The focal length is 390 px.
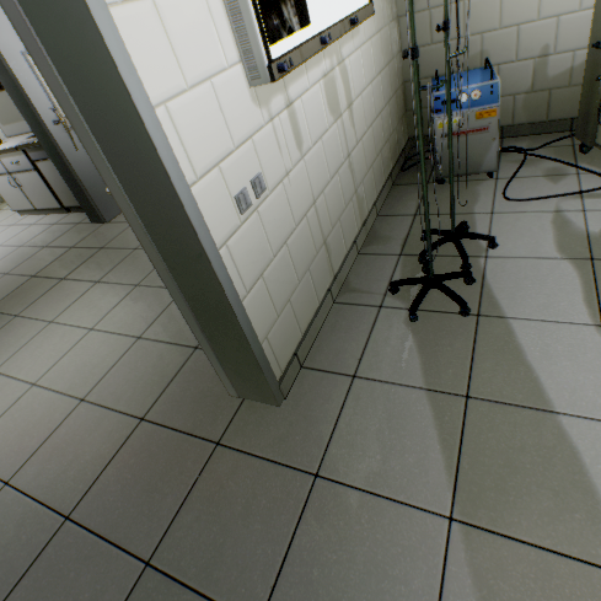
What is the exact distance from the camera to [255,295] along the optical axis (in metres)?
1.65

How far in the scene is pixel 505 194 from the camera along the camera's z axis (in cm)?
278

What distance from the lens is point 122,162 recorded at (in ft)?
3.95

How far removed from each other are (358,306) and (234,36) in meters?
1.46

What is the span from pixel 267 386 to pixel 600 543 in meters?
1.24

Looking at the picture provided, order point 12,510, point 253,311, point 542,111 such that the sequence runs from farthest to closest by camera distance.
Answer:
1. point 542,111
2. point 12,510
3. point 253,311

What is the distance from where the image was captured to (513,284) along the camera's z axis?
2.11 metres

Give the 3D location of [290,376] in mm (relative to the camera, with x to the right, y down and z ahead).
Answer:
(-49, 370, 1948)

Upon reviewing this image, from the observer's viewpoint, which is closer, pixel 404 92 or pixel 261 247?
pixel 261 247

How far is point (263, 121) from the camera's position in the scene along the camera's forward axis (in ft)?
5.24

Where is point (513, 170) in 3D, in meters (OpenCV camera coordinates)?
(1.62, -1.00, 3.01)

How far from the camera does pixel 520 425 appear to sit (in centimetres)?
155

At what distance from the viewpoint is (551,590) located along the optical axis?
117 centimetres

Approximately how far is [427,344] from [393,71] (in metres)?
2.45

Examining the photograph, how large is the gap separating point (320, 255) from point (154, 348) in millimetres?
1207

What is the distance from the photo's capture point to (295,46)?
1.58 m

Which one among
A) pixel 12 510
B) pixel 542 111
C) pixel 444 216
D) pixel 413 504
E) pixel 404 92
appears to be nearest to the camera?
pixel 413 504

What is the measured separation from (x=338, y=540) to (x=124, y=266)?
2921mm

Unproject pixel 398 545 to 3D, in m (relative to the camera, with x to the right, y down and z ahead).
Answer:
(0.33, 0.81, 1.35)

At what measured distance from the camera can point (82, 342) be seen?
273 centimetres

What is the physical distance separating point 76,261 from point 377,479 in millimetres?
3583

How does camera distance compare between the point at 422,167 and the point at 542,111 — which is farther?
the point at 542,111

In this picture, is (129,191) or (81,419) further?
(81,419)
